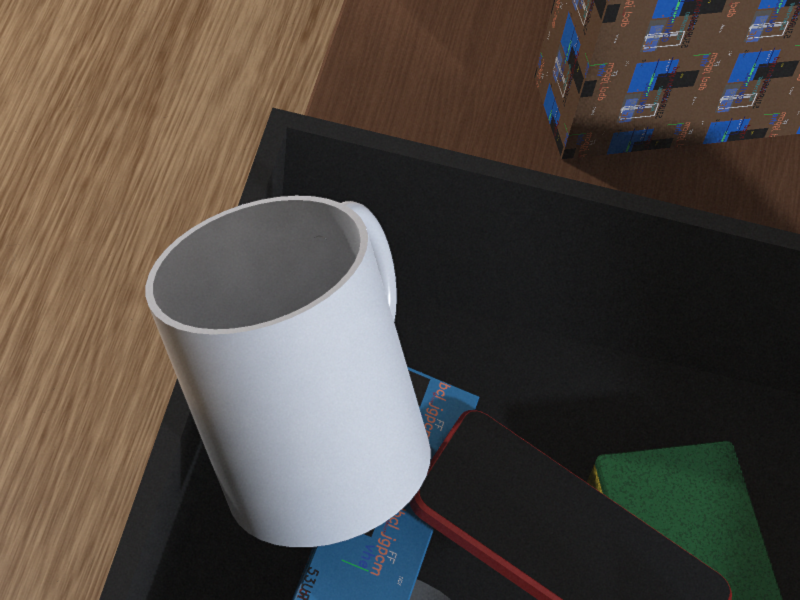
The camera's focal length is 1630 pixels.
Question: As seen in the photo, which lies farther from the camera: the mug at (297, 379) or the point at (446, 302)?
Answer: The point at (446, 302).

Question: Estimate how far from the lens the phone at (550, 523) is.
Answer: 704 mm.

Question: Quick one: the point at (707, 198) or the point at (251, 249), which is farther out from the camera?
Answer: The point at (707, 198).

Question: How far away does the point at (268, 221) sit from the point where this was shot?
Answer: 674 mm.

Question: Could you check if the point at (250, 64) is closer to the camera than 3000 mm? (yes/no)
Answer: Yes.

